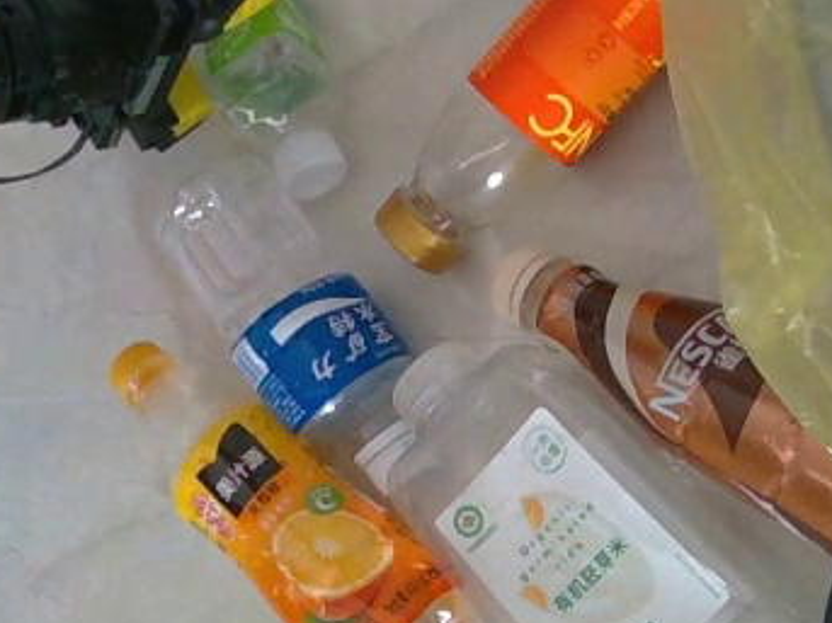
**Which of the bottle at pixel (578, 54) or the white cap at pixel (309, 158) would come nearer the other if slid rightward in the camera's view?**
the white cap

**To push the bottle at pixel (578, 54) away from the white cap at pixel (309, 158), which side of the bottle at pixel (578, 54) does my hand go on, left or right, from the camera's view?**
left

